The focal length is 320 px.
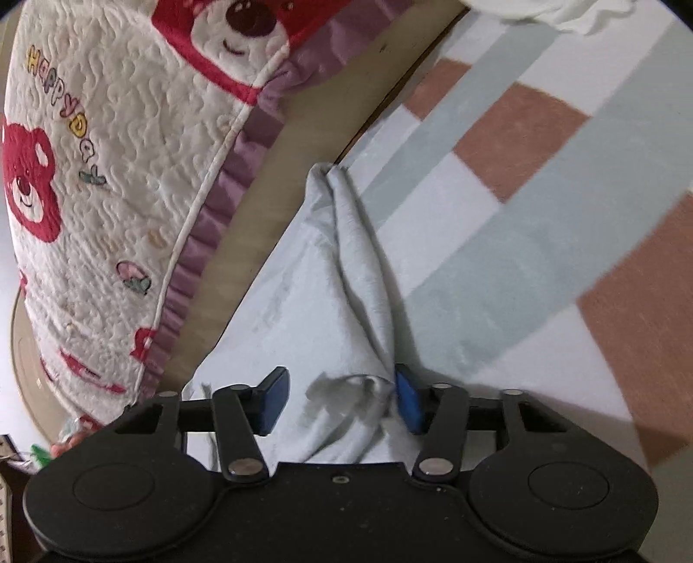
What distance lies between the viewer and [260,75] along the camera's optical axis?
23.3 centimetres

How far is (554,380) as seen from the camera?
0.098 meters

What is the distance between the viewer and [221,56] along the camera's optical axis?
0.717 feet

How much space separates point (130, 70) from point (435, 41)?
1.087 feet

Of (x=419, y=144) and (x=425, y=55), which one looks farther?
(x=425, y=55)

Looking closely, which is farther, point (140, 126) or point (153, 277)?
point (153, 277)

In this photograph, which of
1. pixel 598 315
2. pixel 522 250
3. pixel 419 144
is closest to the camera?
pixel 598 315

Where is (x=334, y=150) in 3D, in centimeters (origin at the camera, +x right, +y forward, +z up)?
(-0.8, 34.5, 17.1)

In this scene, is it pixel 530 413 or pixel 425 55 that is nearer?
pixel 530 413

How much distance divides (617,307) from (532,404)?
0.051m

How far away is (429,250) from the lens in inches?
7.16

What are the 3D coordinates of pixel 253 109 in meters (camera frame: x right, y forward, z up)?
(-0.092, 0.286, 0.196)

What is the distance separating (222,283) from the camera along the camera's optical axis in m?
0.491

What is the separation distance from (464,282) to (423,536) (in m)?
0.130

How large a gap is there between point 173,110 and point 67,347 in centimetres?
67.0

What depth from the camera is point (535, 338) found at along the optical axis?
0.111 meters

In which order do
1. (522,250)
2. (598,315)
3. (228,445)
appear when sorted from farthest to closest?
1. (522,250)
2. (598,315)
3. (228,445)

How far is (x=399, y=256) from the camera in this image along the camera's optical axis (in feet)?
0.666

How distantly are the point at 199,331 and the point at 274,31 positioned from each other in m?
0.521

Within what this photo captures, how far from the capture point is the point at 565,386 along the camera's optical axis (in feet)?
0.305

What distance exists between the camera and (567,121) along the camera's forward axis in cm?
11.4

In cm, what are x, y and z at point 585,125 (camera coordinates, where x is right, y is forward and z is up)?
(11.8, 10.5, 8.3)

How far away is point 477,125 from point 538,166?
2.55 inches
